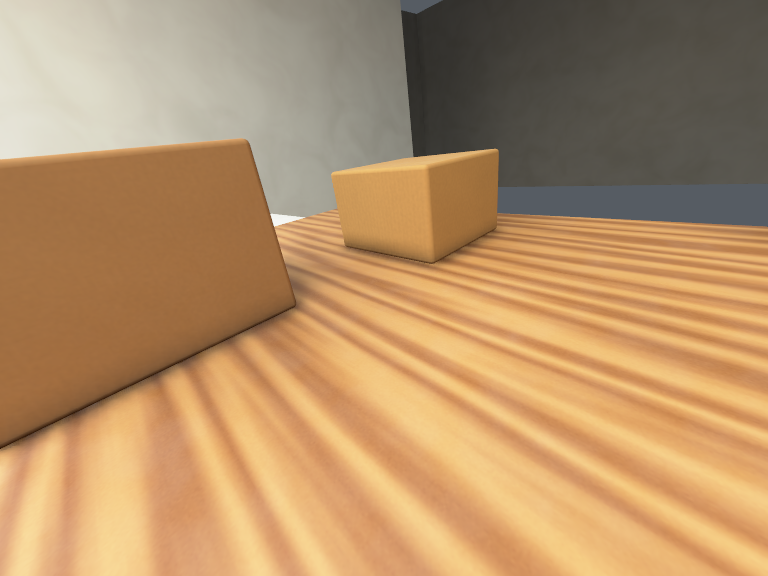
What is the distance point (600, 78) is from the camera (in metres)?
4.248

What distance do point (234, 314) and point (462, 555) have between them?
1.221 feet

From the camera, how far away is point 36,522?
222 mm

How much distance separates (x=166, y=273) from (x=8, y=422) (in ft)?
0.632

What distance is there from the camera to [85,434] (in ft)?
0.969

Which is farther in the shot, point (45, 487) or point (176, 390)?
point (176, 390)

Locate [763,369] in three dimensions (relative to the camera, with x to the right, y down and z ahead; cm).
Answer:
(32.7, 7.0, 25.7)

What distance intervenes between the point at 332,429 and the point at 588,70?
5993mm

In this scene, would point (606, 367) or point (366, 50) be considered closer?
point (606, 367)

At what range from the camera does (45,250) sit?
0.281 m

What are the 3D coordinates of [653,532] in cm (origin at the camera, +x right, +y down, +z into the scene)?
(15.2, 13.8, 16.9)

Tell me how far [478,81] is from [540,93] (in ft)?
3.814

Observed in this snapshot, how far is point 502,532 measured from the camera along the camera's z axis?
17.8 centimetres

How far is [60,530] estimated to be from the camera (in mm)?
214

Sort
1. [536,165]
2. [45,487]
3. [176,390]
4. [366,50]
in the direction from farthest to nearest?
[536,165], [366,50], [176,390], [45,487]

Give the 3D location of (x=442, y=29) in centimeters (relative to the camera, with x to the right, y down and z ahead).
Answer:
(107.3, -474.0, 547.6)

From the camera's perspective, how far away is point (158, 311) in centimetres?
35.4

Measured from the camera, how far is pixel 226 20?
2065 millimetres

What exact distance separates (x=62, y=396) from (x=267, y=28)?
2.884m

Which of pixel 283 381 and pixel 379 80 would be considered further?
pixel 379 80

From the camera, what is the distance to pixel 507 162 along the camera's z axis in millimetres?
5575

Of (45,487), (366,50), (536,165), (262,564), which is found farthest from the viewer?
(536,165)

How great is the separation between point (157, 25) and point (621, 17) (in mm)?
5285
